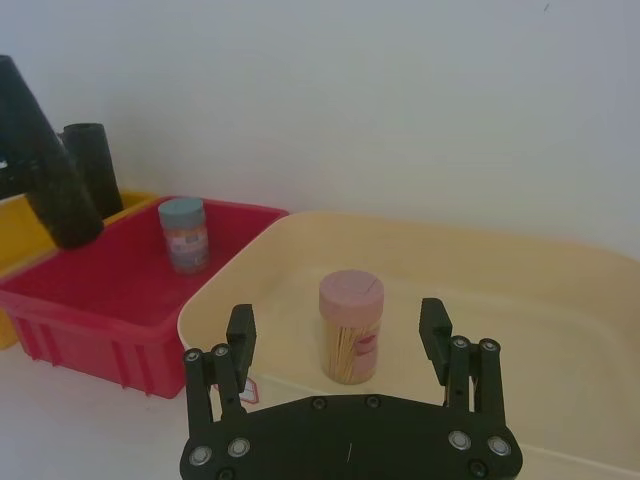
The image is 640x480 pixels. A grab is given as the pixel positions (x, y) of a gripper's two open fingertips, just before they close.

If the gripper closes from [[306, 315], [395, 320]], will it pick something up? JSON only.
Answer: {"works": true}

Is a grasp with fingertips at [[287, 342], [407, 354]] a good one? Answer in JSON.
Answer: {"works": false, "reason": "slips"}

